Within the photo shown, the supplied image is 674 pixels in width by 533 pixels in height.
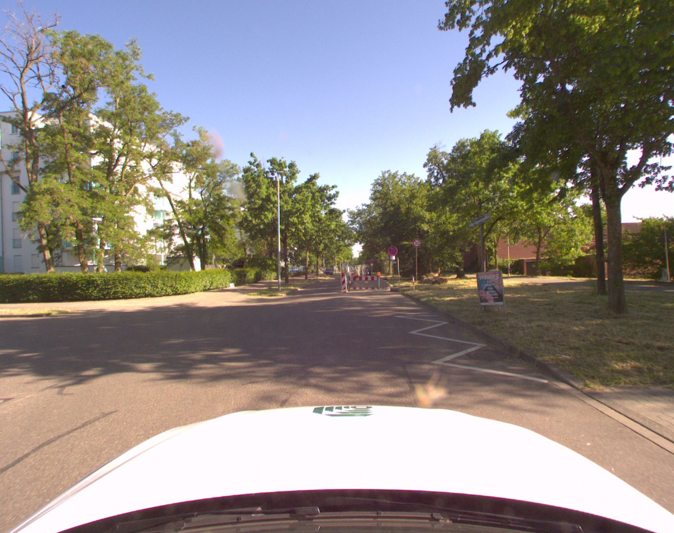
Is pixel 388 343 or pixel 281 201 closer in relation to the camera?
pixel 388 343

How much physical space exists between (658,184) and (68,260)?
44.3 m

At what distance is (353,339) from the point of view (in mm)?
7854

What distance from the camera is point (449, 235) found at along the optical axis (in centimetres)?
3133

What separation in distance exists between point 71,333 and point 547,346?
11.8m

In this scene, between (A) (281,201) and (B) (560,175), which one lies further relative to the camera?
(A) (281,201)

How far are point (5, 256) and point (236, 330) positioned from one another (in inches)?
1677

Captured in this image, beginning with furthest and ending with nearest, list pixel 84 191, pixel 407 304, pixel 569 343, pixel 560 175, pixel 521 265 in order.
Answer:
pixel 521 265 → pixel 84 191 → pixel 407 304 → pixel 560 175 → pixel 569 343

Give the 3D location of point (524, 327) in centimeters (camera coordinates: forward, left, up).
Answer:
(749, -387, -124)

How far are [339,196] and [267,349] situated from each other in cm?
2696

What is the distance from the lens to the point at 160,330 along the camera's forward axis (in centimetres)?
1039

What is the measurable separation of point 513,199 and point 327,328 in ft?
75.2

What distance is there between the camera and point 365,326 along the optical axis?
9.58 m

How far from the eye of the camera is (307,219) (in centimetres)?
3077

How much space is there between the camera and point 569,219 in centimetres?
2998

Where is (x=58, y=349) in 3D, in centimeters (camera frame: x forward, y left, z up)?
(823, 632, -185)

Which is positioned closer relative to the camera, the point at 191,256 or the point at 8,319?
the point at 8,319

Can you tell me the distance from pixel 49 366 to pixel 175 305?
1189cm

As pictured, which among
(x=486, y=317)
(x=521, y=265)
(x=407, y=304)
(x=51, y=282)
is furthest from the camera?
(x=521, y=265)

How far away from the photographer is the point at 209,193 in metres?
37.9

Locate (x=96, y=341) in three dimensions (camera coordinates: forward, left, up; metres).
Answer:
(8.90, 5.89, -1.82)

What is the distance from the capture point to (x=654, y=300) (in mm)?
10962

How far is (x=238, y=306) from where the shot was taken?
16759 millimetres
